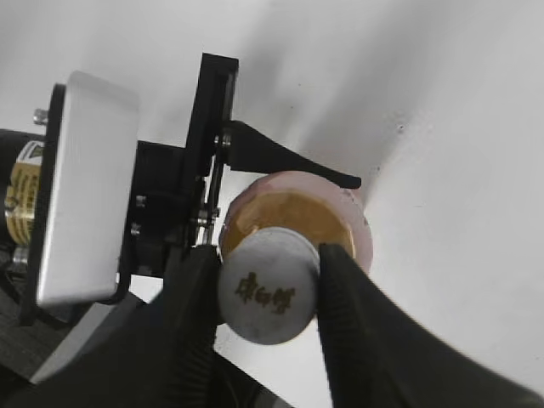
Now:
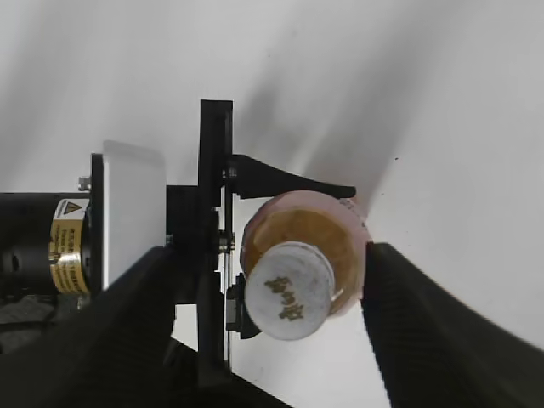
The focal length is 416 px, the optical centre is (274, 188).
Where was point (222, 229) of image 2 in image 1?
[205, 201]
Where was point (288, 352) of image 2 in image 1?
hidden
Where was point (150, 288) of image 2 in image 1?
on the gripper
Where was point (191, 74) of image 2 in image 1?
[193, 20]
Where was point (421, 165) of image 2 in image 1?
[423, 155]
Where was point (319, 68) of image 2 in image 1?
[332, 34]
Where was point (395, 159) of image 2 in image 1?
[398, 145]
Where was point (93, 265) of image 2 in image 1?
moved
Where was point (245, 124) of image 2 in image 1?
[244, 84]
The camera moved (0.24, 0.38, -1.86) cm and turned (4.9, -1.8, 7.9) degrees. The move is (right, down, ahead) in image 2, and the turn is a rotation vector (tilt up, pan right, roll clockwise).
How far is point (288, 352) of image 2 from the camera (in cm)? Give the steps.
Match in image 1: hidden, so can't triangulate
Estimated depth: about 33.5 cm
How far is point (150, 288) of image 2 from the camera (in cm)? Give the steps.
Match in image 1: it moves with the camera, so can't triangulate
Estimated depth: about 9.9 cm
